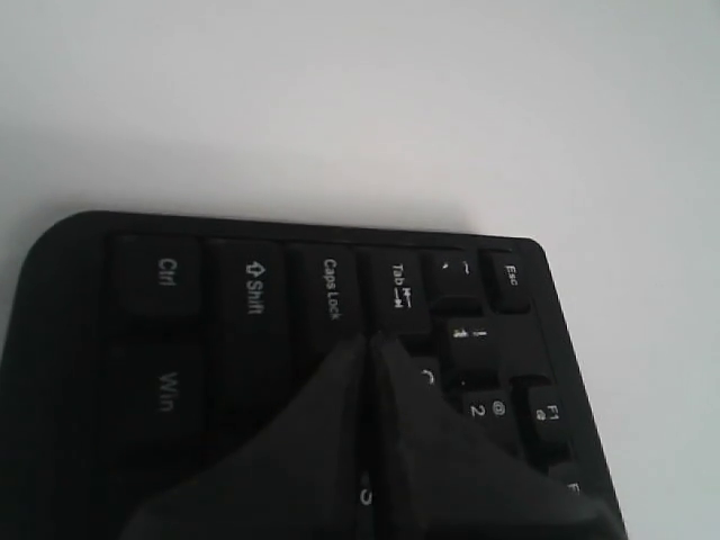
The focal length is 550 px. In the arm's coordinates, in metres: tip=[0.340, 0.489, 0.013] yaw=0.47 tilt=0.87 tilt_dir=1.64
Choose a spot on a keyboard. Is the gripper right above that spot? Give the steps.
Keyboard: pixel (165, 332)
Going straight down, the gripper lands at: (323, 415)
Gap right in the picture ≈ -0.043 m
Gap up in the picture ≈ 0.013 m
Picture right, in the arm's axes = (cos(yaw), sin(yaw)) = (cos(0.47), sin(0.47)) = (0.892, 0.453)
Picture up, in the arm's axes = (-sin(yaw), cos(yaw)) = (-0.453, 0.892)
Move = gap right × picture right + gap up × picture up = -0.043 × (0.892, 0.453) + 0.013 × (-0.453, 0.892) = (-0.044, -0.008) m
Target = tip + move = (0.340, 0.489) + (-0.044, -0.008) = (0.296, 0.481) m
Length of the move = √((-0.044)² + (-0.008)²) = 0.045 m
Lined up (within 0.02 m)? 0.045 ≥ 0.02, so no
